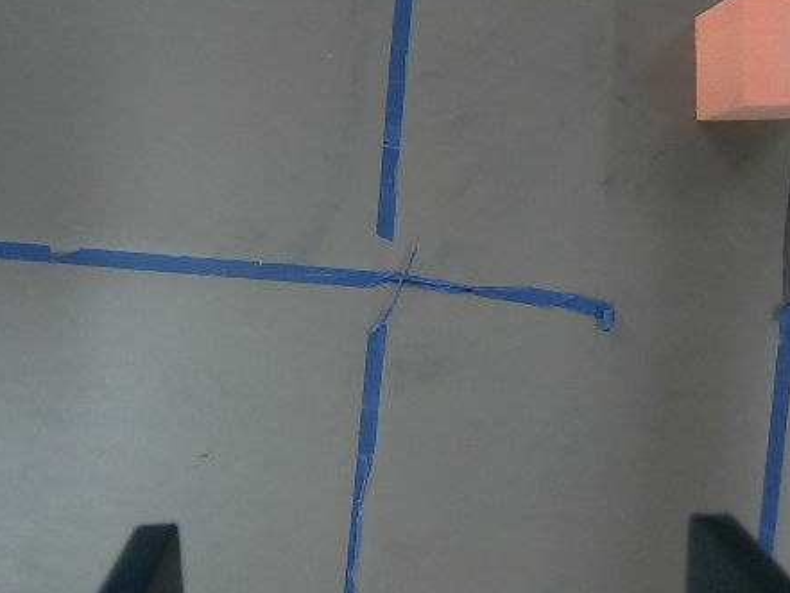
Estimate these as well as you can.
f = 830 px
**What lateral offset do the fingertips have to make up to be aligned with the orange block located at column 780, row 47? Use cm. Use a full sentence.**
Measured left/right from the fingertips, the orange block located at column 780, row 47 sits 19.2 centimeters right.

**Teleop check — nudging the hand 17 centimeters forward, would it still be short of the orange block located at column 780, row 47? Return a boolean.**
true

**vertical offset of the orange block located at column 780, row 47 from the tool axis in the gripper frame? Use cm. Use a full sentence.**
The vertical component of the orange block located at column 780, row 47's offset from the gripper axis, in the wrist image, is 12.7 centimeters up.

